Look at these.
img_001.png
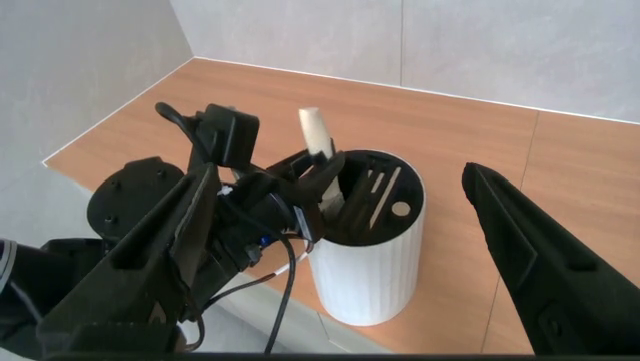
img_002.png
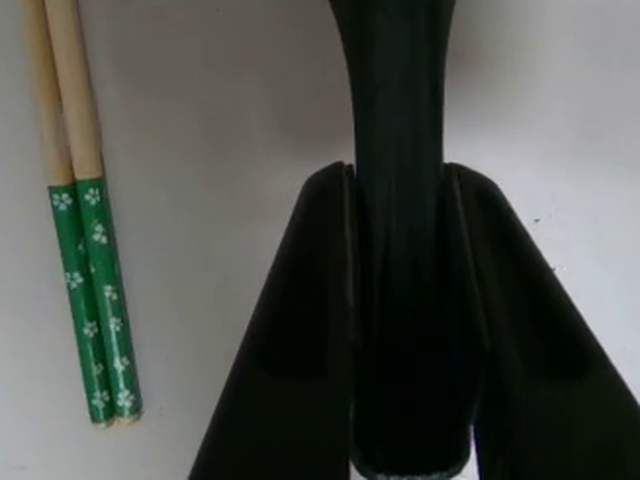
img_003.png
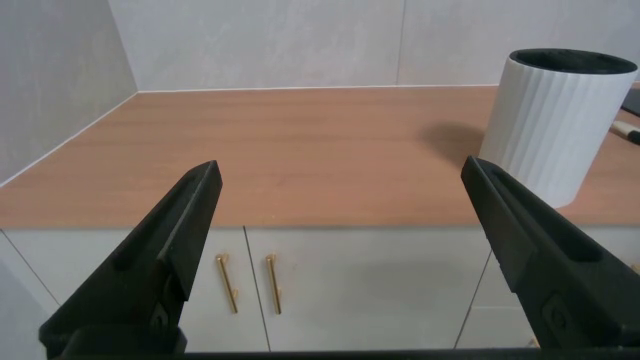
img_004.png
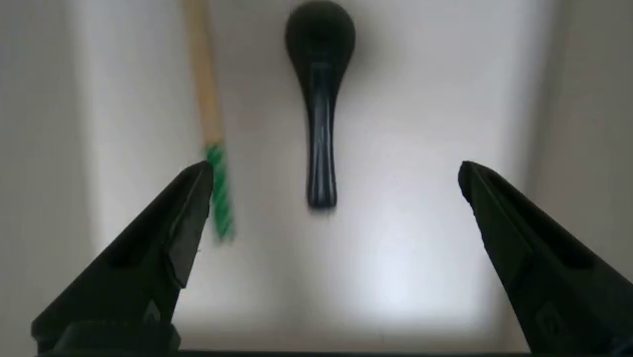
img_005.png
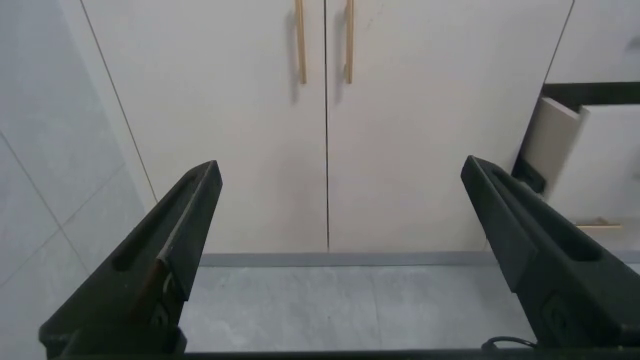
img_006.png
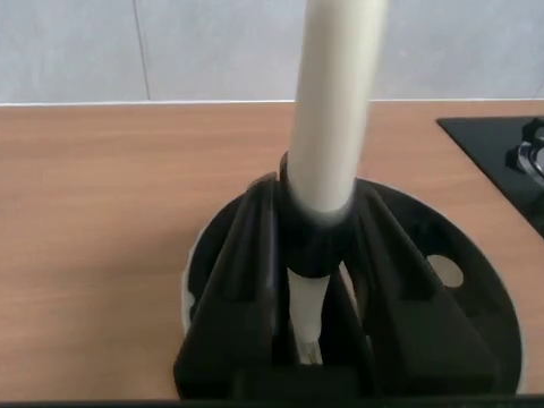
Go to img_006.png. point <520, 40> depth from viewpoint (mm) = 623
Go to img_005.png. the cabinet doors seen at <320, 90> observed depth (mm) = 599
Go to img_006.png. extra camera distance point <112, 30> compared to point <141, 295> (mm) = 202
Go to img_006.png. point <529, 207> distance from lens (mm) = 483
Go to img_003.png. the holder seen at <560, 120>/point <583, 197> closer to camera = holder seen at <560, 120>
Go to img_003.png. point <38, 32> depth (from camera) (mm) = 630
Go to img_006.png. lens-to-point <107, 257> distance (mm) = 362
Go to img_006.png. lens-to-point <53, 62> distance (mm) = 555
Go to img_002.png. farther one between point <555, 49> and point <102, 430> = point <102, 430>
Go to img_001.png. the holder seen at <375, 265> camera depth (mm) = 372
